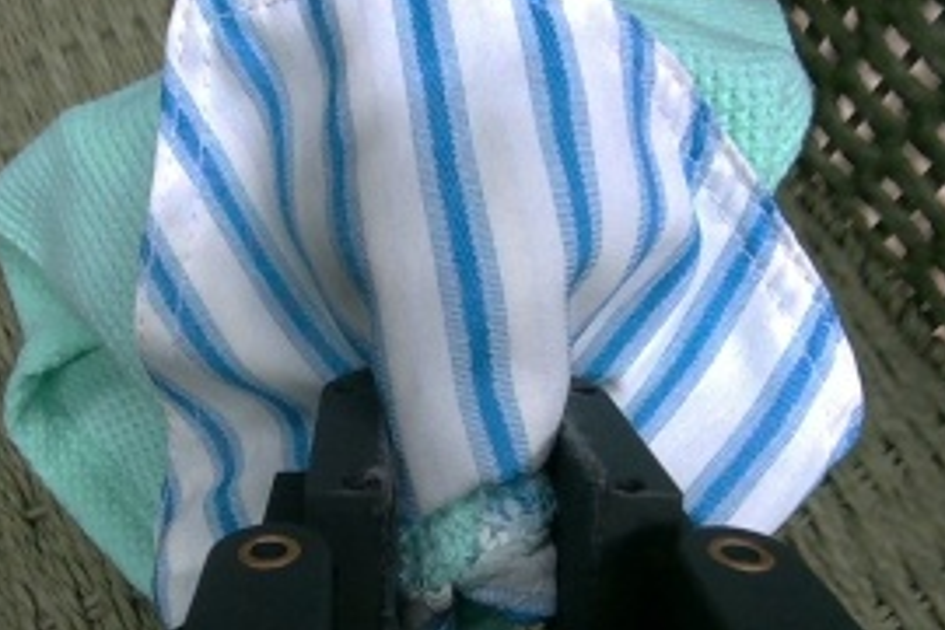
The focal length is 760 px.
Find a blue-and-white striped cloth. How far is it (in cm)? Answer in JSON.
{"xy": [460, 211], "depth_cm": 8.6}
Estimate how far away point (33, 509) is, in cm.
17.7
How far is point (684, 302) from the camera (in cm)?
10.2
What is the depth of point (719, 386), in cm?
10.3
